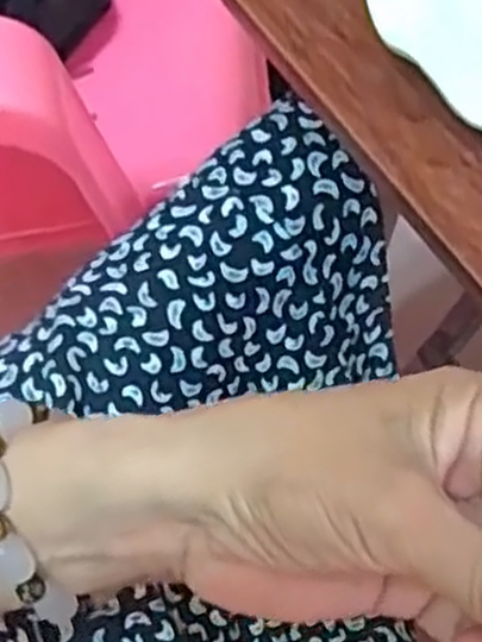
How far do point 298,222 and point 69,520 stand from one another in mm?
258

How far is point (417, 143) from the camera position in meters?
0.344

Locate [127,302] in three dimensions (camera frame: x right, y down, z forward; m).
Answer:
(-0.053, -0.007, 0.458)

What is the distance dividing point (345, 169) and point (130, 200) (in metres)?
0.117

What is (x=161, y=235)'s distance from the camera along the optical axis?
1.544 ft

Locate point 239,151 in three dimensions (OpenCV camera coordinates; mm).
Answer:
(1, -84, 488)

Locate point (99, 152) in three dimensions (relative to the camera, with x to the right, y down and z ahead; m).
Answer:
(-0.068, -0.081, 0.485)

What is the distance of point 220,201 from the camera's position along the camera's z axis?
472 millimetres

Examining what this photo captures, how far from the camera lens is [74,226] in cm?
58.7

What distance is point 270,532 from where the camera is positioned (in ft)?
0.705

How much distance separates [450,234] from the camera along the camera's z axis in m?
0.328

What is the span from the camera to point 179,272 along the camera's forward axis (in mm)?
459

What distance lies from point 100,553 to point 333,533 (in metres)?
0.071

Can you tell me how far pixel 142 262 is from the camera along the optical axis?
1.527ft

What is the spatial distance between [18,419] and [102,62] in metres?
0.465

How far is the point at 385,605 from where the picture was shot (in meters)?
0.249

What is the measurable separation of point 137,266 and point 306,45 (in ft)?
0.474
